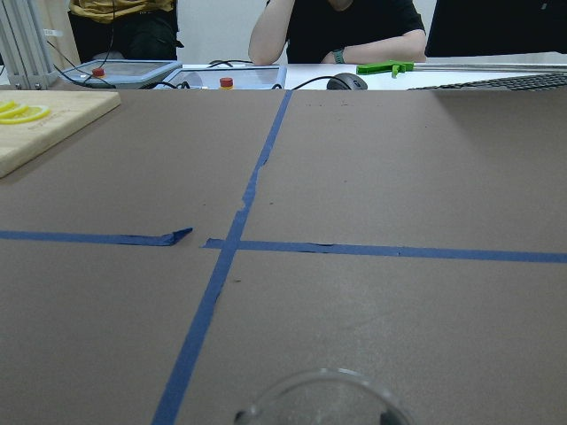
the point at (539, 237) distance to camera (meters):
0.286
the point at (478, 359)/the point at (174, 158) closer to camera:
point at (478, 359)
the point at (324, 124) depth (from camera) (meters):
0.495
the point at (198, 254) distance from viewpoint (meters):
0.278
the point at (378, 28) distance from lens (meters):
1.251
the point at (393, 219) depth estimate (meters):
0.311
